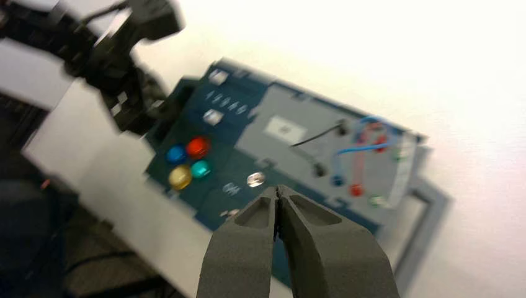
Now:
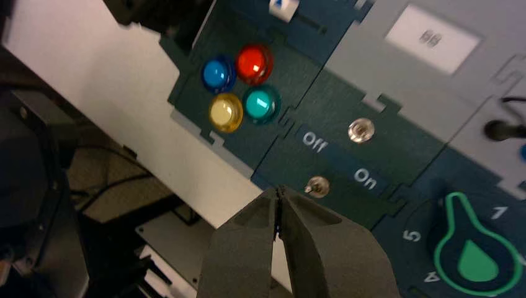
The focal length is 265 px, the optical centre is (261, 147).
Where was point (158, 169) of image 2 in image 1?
[133, 234]
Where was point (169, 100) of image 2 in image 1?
[146, 171]
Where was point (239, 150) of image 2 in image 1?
[188, 199]
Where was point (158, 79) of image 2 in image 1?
[140, 166]
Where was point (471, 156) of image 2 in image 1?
[311, 187]
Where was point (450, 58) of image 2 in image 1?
[295, 138]
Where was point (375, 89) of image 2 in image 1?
[262, 156]
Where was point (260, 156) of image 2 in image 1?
[201, 201]
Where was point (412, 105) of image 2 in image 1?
[282, 162]
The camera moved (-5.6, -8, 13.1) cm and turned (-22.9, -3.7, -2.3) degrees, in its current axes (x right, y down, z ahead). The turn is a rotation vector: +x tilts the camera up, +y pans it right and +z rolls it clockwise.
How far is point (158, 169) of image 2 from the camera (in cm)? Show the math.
Same point in image 1: (133, 234)
Lens distortion: small
With the camera's turn undone = (133, 234) rotated by (22.9, 3.7, 2.3) degrees = (157, 120)
Disparity in y = 120 - 169 = -49 px
Pixels from centre = 120 - 147 = -27 px
Depth = (focal length · move down - pixels from centre · move ahead) / disparity = (265 · (-8) - (-27) · 13.1) / (-49) = (-2120 - (-353.7)) / (-49) = -1766.3 / (-49) = 36.0 cm
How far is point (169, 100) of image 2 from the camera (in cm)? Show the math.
Same point in image 1: (146, 171)
Lens distortion: small
With the camera's turn undone = (146, 171) rotated by (22.9, 3.7, 2.3) degrees = (162, 59)
Disparity in y = 59 - 100 = -41 px
Pixels from centre = 59 - 147 = -88 px
Depth = (focal length · move down - pixels from centre · move ahead) / disparity = (265 · (-8) - (-88) · 13.1) / (-41) = (-2120 - (-1152.8)) / (-41) = -967.2 / (-41) = 23.6 cm
